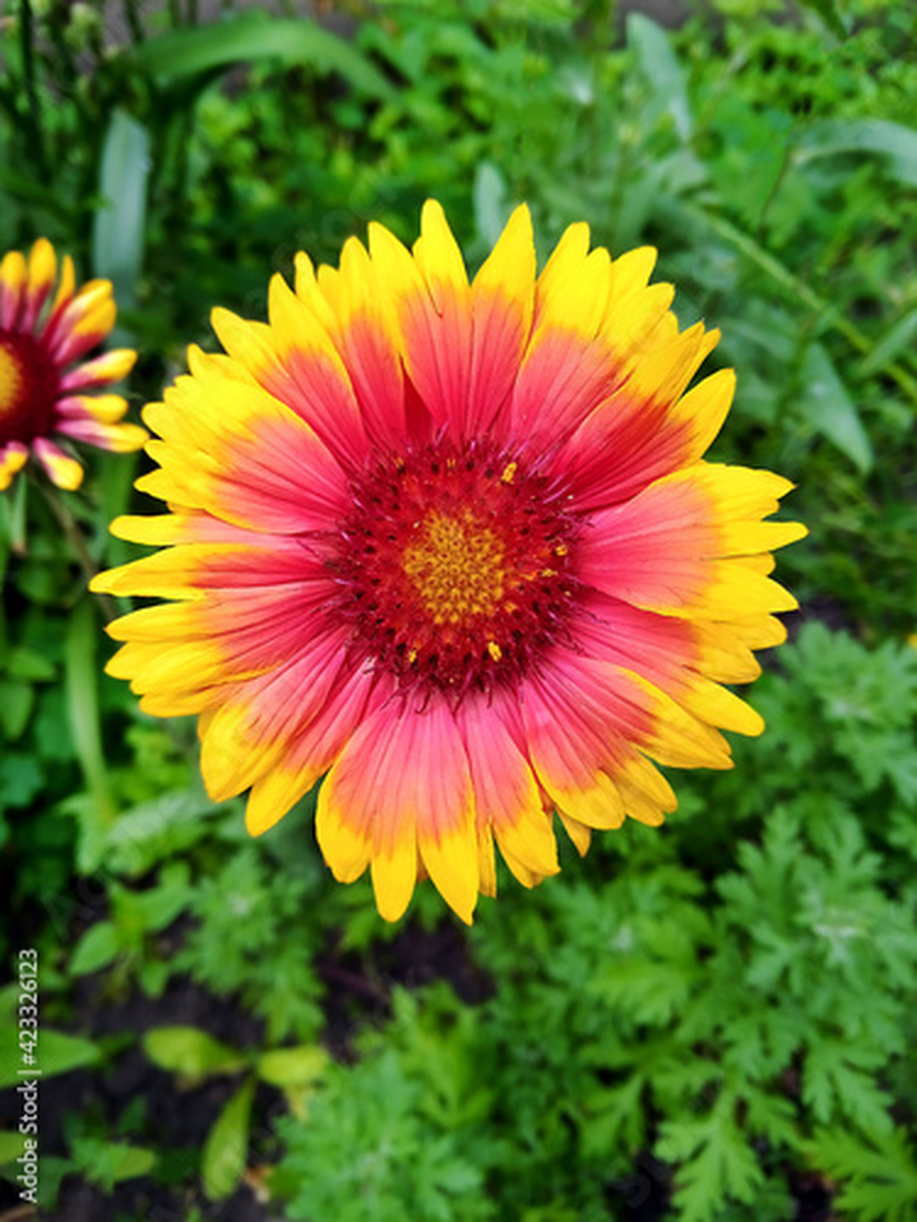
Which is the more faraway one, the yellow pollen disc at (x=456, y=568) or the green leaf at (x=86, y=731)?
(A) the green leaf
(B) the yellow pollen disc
(A) the green leaf
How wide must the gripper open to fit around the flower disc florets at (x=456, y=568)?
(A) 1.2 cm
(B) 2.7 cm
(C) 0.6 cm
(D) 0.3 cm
(B) 2.7 cm
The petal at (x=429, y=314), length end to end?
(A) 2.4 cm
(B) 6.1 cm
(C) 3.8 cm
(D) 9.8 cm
(A) 2.4 cm
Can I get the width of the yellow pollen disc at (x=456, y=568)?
1.1 cm
